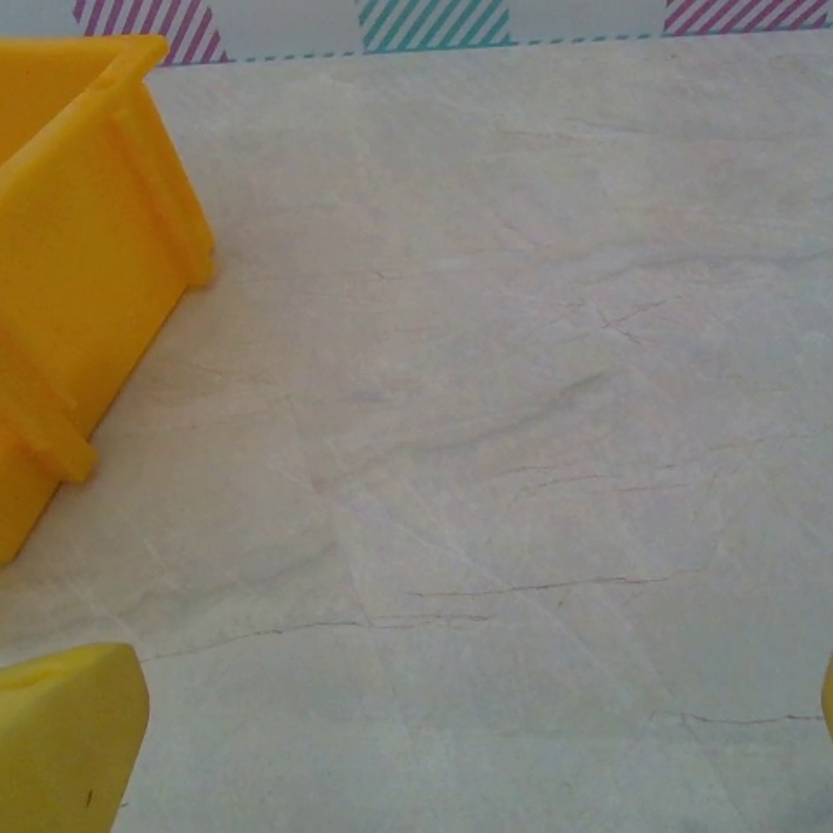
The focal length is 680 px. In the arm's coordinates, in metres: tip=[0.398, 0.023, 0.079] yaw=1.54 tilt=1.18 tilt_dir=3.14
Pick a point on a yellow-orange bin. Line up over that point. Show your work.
Yellow-orange bin: pixel (30, 313)
Spot straight below the gripper: (506, 793)
Offset right in the picture ≈ -0.121 m
Offset up in the picture ≈ 0.105 m
Picture right, in the arm's axes = (cos(yaw), sin(yaw)) = (cos(1.54), sin(1.54)) = (0.031, 1.000)
Picture up, in the arm's axes = (-sin(yaw), cos(yaw)) = (-1.000, 0.031)
Move = offset right × picture right + offset up × picture up = -0.121 × (0.031, 1.000) + 0.105 × (-1.000, 0.031) = (-0.109, -0.118) m
New position = tip + move = (0.398, 0.023) + (-0.109, -0.118) = (0.289, -0.095) m
Distance to move = √((-0.109)² + (-0.118)²) = 0.161 m
Already lined up (within 0.02 m)? 0.161 ≥ 0.02, so no
